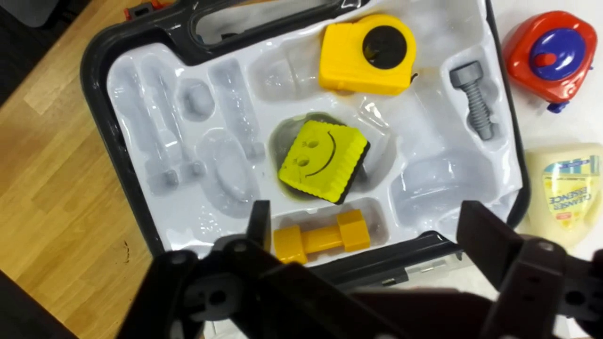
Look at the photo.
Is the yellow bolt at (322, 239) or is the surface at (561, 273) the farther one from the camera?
Of the two, the yellow bolt at (322, 239) and the surface at (561, 273), the farther is the yellow bolt at (322, 239).
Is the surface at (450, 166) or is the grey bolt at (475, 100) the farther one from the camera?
Of the two, the surface at (450, 166) and the grey bolt at (475, 100), the farther is the surface at (450, 166).
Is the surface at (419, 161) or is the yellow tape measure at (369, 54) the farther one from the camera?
Of the two, the surface at (419, 161) and the yellow tape measure at (369, 54), the farther is the surface at (419, 161).
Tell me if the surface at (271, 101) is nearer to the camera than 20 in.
Yep.
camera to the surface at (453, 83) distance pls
In this image, the depth of the surface at (453, 83) is roughly 232 mm.
